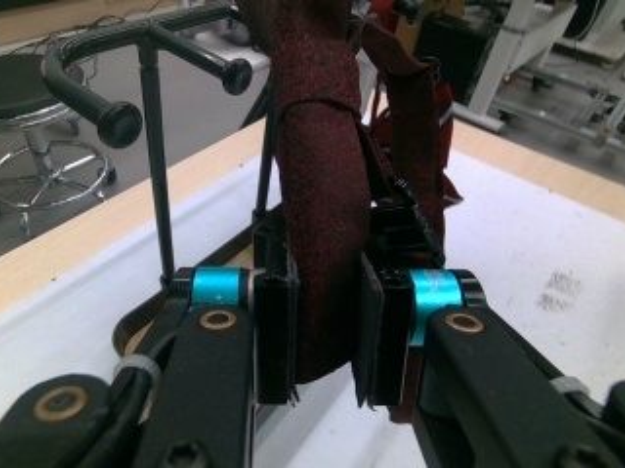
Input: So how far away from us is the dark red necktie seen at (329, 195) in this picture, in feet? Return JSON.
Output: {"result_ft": 0.3}
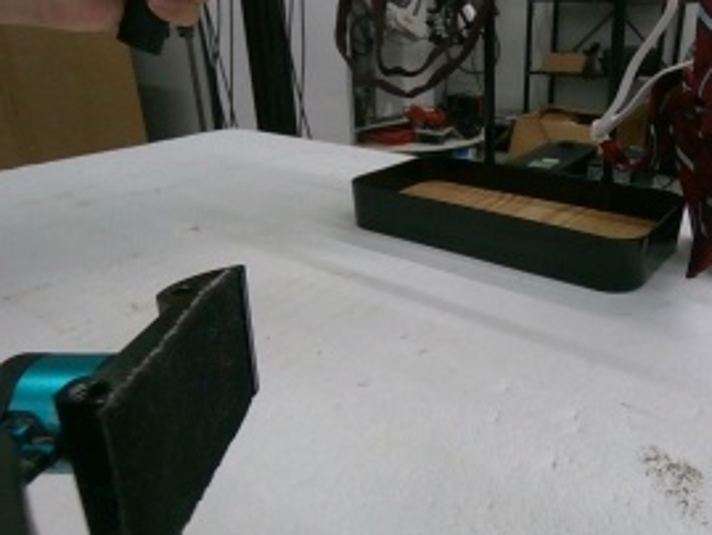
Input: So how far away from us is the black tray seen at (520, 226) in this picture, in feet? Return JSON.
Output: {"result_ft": 1.0}
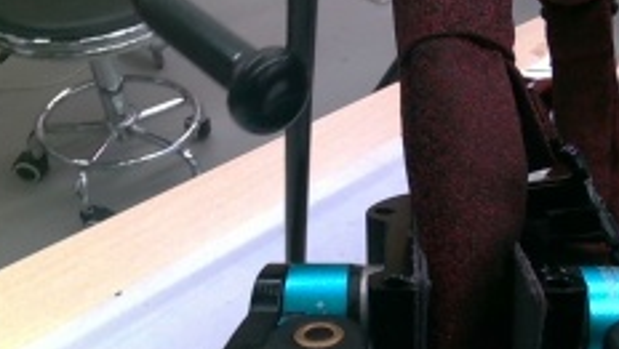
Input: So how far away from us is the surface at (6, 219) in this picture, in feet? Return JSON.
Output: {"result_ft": 4.1}
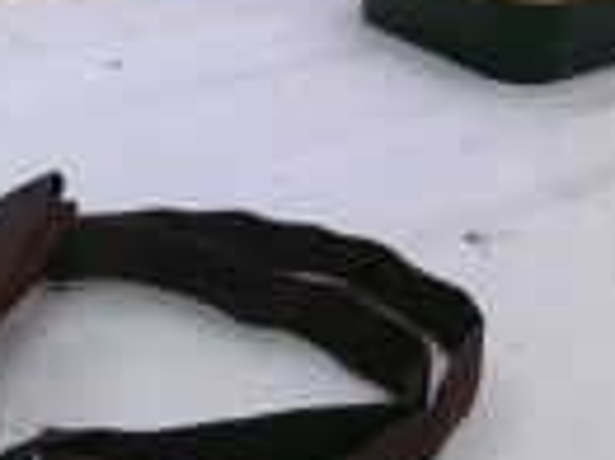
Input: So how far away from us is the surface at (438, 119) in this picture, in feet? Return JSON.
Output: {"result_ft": 1.1}
